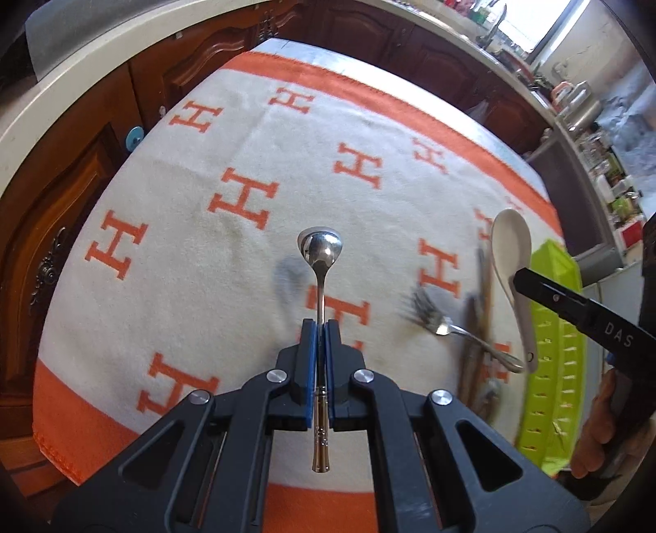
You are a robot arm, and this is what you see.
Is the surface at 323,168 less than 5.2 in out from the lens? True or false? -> false
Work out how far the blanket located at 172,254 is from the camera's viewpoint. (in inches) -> 6.0 in
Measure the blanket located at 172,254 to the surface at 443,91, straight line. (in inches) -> 42.2 in
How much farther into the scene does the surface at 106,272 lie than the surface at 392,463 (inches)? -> 3.6 in
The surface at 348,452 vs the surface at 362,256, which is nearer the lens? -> the surface at 348,452
